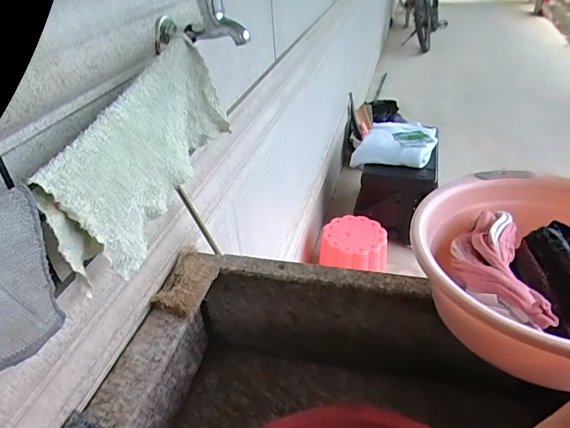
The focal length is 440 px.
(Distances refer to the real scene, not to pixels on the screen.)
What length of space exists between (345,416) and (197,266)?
11.26 inches

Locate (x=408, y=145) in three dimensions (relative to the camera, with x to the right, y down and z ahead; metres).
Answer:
(0.473, -0.263, 1.689)

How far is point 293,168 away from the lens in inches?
56.70

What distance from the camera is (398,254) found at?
1.758 metres

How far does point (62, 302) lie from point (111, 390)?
13.8cm

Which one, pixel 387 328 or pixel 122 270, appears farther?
pixel 387 328

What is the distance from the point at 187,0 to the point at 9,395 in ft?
1.668

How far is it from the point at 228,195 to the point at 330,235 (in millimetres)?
772

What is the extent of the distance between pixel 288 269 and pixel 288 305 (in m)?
0.080

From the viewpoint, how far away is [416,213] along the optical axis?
1.876ft

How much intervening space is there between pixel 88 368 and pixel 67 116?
0.279 meters

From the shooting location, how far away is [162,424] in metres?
0.655

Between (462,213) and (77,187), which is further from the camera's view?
(462,213)

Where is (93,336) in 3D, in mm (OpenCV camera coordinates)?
(-220, 140, 504)

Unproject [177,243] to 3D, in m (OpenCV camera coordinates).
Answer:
(-0.164, 0.046, 0.672)

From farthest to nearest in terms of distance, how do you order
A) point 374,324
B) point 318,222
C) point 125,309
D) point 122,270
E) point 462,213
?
1. point 318,222
2. point 374,324
3. point 462,213
4. point 125,309
5. point 122,270

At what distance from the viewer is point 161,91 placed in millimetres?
483

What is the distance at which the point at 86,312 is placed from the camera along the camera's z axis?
0.477 meters

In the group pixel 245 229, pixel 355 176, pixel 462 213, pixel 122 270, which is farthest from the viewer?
pixel 355 176

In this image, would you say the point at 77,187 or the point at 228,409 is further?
the point at 228,409

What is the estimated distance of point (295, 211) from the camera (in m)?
1.469

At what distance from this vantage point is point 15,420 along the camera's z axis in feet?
1.324

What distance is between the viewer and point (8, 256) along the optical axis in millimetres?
309
